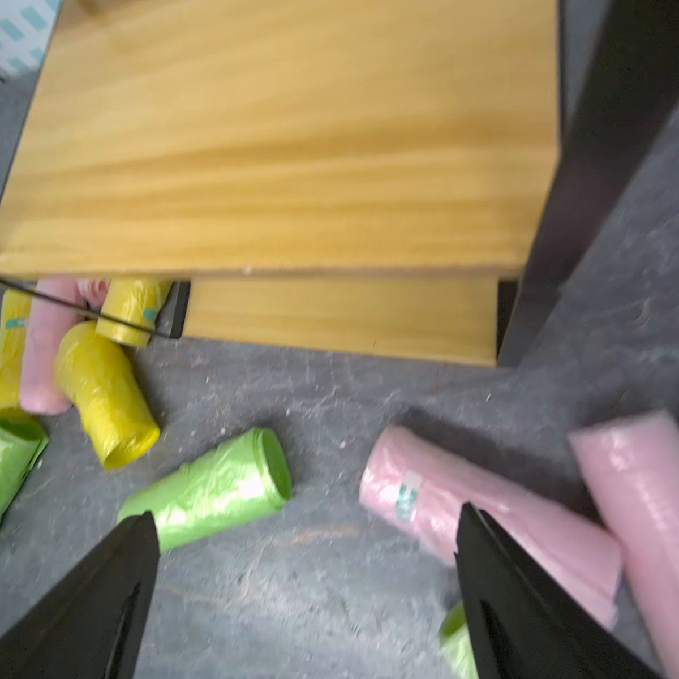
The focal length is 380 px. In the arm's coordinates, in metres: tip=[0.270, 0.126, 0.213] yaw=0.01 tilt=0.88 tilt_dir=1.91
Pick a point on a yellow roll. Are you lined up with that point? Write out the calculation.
Yellow roll: pixel (96, 380)
Going straight down, the gripper lands at: (395, 508)
Offset right in the picture ~ -0.269 m
Offset up in the picture ~ 0.095 m
Picture right, in the arm's axes = (cos(yaw), sin(yaw)) = (cos(0.01), sin(0.01)) = (1.000, 0.010)
Picture up, in the arm's axes = (-sin(yaw), cos(yaw)) = (-0.010, 1.000)
Move = offset right * picture right + offset up * picture up = -0.269 * (1.000, 0.010) + 0.095 * (-0.010, 1.000) = (-0.270, 0.092) m
Target = tip + move = (0.270, 0.126) + (-0.270, 0.092) = (0.000, 0.218) m
Length of the move = sqrt((-0.270)**2 + 0.092**2) = 0.285 m
Lined up (within 0.02 m)? 0.285 >= 0.02, so no
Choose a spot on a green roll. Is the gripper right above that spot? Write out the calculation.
Green roll: pixel (228, 489)
Going straight down, the gripper lands at: (395, 508)
Offset right in the picture ~ -0.121 m
Offset up in the picture ~ 0.008 m
Picture right, in the arm's axes = (cos(yaw), sin(yaw)) = (cos(0.01), sin(0.01)) = (1.000, 0.010)
Picture up, in the arm's axes = (-sin(yaw), cos(yaw)) = (-0.010, 1.000)
Move = offset right * picture right + offset up * picture up = -0.121 * (1.000, 0.010) + 0.008 * (-0.010, 1.000) = (-0.121, 0.007) m
Target = tip + move = (0.270, 0.126) + (-0.121, 0.007) = (0.149, 0.133) m
Length of the move = sqrt((-0.121)**2 + 0.007**2) = 0.121 m
Lined up (within 0.02 m)? 0.121 >= 0.02, so no
